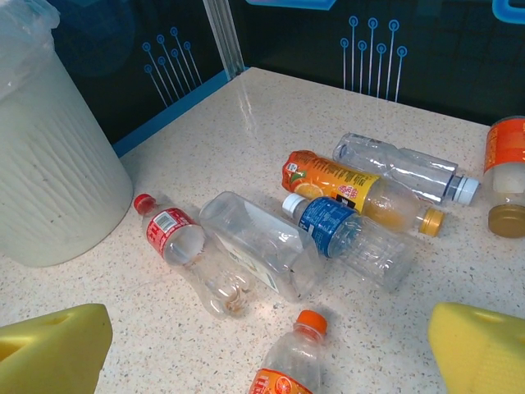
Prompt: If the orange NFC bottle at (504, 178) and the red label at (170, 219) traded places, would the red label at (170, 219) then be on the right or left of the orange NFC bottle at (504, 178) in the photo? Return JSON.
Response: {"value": "right"}

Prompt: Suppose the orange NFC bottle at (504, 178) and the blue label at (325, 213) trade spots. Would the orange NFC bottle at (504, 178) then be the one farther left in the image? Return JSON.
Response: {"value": "yes"}

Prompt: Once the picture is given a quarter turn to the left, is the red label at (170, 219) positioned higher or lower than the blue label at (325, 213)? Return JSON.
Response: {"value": "lower"}

